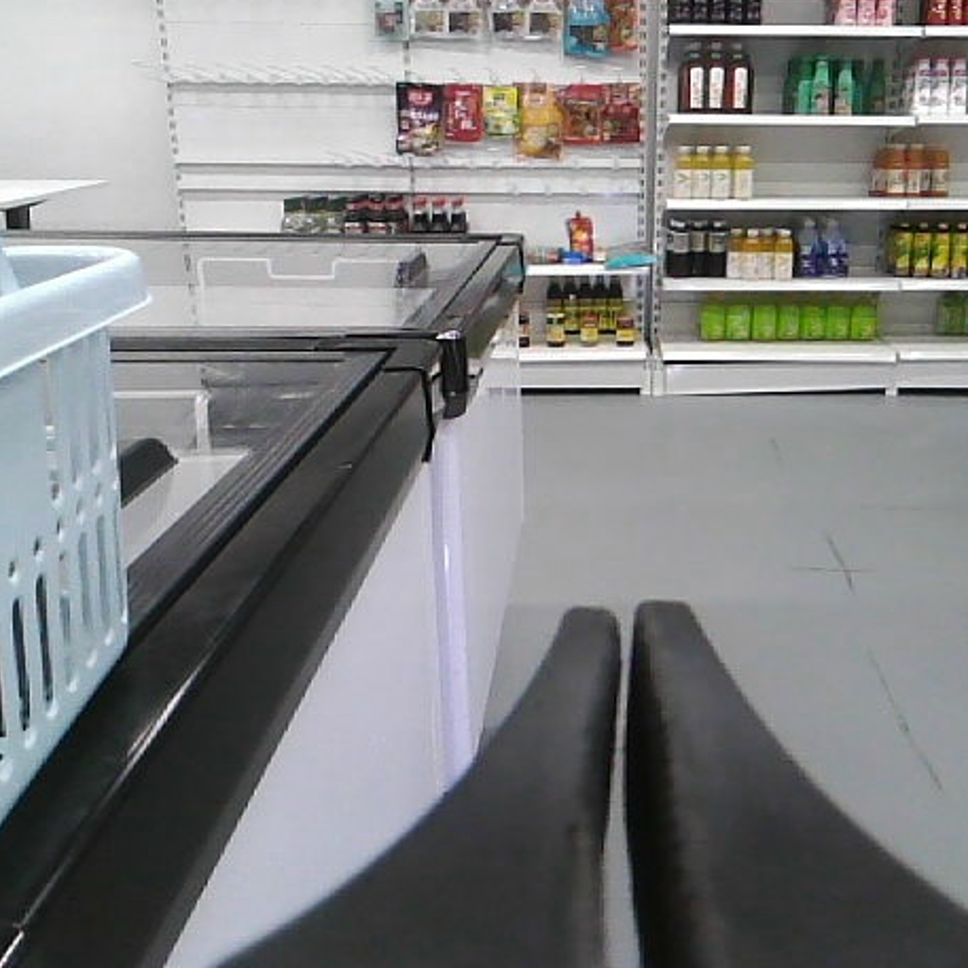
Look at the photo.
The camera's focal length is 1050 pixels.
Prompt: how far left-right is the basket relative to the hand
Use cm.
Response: left by 17.6

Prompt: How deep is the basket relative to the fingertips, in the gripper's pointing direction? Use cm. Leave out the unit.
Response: 18.9

